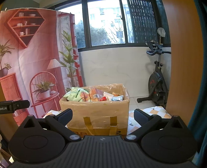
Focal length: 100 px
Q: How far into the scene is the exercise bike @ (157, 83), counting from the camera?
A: It's roughly 48.4 inches from the lens.
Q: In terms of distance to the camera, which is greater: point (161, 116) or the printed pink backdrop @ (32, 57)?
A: The more distant is the printed pink backdrop @ (32, 57).
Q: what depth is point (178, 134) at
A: Estimated at 1.8 inches.
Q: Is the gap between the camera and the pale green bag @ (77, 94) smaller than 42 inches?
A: Yes
